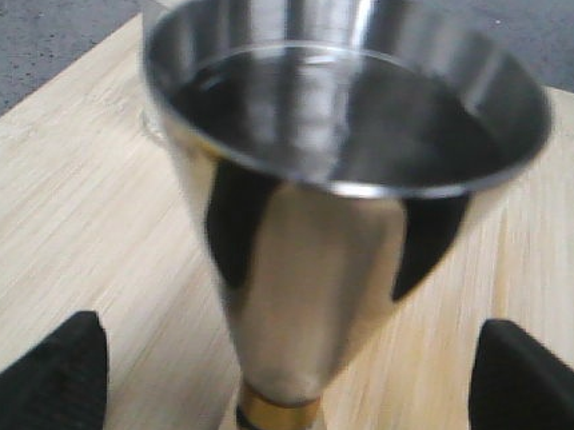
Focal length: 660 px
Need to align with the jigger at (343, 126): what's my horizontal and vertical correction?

0.7 cm right, 4.5 cm up

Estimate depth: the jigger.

Approx. 9.6 cm

